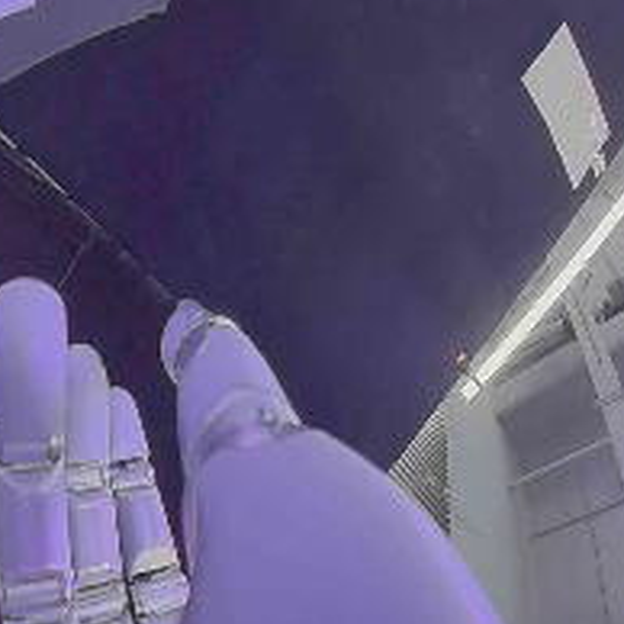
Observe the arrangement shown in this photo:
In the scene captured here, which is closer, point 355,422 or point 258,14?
point 258,14

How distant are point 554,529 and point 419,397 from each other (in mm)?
2169

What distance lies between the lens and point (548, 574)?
242.7 centimetres

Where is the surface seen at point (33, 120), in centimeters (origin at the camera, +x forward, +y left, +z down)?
(73.5, 51.3, -33.6)

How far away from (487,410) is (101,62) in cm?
287.8

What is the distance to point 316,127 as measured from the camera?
0.89 metres

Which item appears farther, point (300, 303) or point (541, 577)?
point (541, 577)

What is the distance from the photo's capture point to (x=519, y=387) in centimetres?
319.4

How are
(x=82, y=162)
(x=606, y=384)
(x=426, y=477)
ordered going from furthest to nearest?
1. (x=606, y=384)
2. (x=426, y=477)
3. (x=82, y=162)

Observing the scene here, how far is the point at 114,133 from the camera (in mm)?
786

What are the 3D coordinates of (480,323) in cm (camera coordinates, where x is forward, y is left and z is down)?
(112.1, -44.1, 0.6)

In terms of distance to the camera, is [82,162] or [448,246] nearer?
[82,162]

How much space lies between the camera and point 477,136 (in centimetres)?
98.6

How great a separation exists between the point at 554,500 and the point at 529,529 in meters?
0.24

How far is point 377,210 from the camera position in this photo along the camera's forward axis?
967mm

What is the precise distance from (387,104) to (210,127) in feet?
1.18

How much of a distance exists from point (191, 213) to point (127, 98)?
22.4 centimetres

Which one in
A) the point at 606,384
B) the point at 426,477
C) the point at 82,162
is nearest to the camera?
the point at 82,162

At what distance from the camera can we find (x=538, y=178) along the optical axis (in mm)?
1060

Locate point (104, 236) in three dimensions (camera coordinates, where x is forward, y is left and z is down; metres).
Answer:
(0.829, 0.409, -0.141)

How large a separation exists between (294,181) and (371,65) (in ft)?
0.83

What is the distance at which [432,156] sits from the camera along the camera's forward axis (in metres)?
0.97

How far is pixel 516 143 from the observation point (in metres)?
1.02
